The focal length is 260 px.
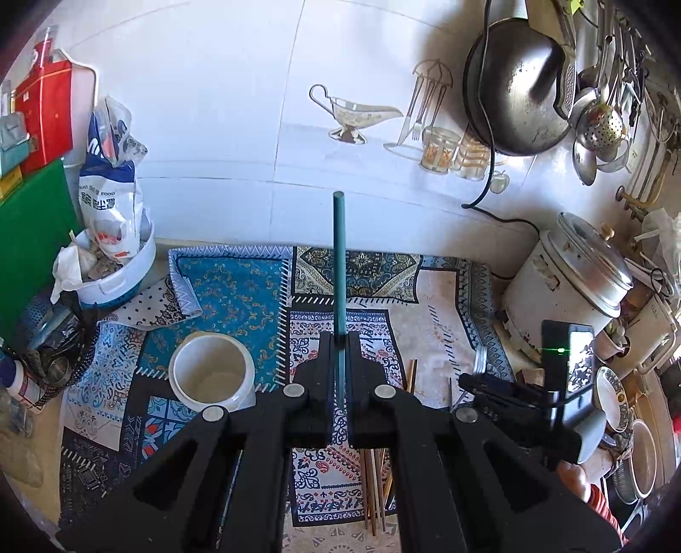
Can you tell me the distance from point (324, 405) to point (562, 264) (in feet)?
1.563

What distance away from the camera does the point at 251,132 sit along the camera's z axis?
0.320m

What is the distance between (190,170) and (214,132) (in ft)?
0.255

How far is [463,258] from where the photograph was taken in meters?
0.515

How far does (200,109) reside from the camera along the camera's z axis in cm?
28.2

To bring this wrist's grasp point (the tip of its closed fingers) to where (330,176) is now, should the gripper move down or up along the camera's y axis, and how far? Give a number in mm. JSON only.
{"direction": "up", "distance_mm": 184}

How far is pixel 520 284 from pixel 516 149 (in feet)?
0.928

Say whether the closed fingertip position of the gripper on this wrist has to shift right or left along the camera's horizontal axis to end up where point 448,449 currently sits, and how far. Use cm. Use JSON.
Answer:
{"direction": "right", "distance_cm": 3.3}

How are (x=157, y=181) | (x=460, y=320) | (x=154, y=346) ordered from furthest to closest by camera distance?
(x=460, y=320)
(x=157, y=181)
(x=154, y=346)

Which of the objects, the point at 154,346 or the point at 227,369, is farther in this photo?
the point at 154,346

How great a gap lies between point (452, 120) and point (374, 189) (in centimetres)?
17.1

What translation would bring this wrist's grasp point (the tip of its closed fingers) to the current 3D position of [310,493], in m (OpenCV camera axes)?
(-0.035, 0.221, 0.092)

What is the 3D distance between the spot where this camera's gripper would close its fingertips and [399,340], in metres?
0.318

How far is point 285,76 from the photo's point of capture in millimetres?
271

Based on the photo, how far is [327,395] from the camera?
0.077 m

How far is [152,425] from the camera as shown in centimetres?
22.7

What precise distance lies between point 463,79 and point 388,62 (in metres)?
0.104

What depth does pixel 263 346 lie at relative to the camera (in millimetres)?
362

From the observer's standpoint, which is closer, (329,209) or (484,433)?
(484,433)

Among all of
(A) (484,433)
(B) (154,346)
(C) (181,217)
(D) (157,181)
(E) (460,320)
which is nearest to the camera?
(A) (484,433)

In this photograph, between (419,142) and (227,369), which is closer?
(227,369)

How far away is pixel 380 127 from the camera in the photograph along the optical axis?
13.08 inches

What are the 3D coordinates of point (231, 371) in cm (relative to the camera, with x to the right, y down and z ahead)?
(-13.5, 12.1, 28.6)

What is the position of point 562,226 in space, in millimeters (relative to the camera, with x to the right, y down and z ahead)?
(416, -89, 353)

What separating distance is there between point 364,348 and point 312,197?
0.253 meters

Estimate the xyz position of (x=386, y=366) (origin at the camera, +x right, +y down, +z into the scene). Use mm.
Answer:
(69, 141, 377)

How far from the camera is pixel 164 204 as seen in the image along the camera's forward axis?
373 millimetres
